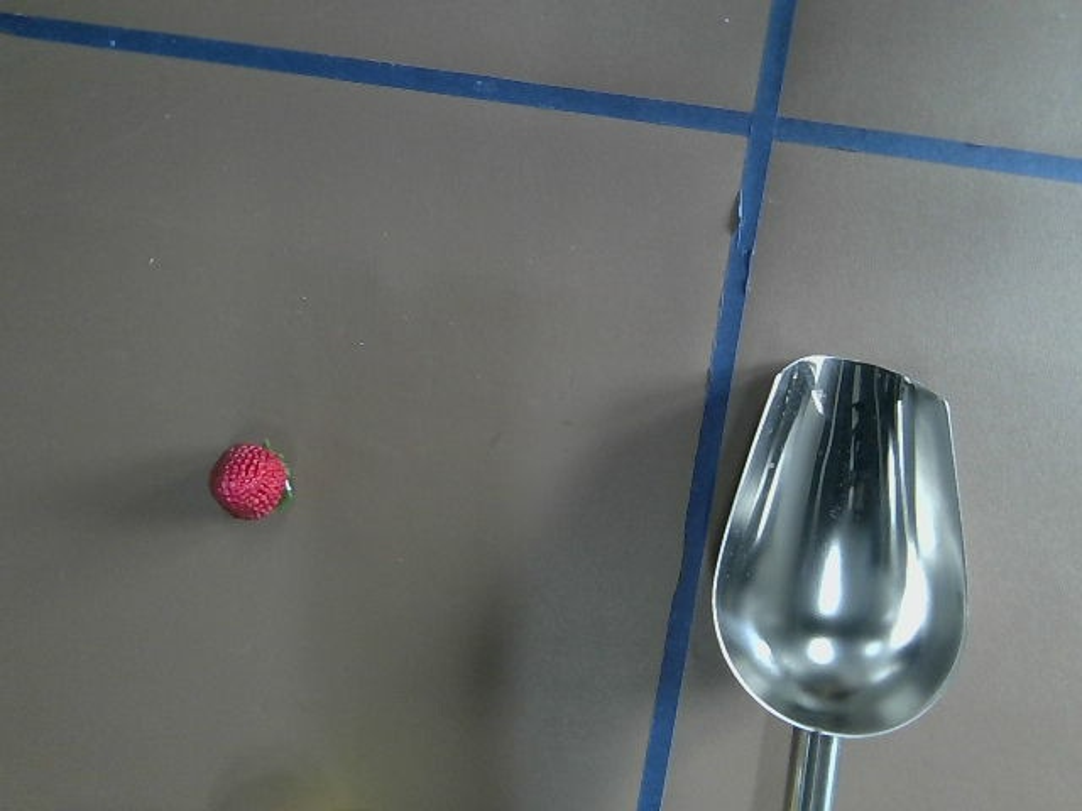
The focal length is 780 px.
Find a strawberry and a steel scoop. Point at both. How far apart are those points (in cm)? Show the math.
Strawberry: pixel (252, 478), depth ≈ 32.5 cm
Steel scoop: pixel (839, 541), depth ≈ 31.7 cm
Offset in the image plane ≈ 24.2 cm
Depth offset = 32.5 - 31.7 = 0.8 cm
Distance = √(offset in the image plane² + depth offset²) = √(24.2² + 0.8²) = 24.2 cm
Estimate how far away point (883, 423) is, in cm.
32.1
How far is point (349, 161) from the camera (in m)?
0.341
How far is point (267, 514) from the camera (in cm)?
35.1
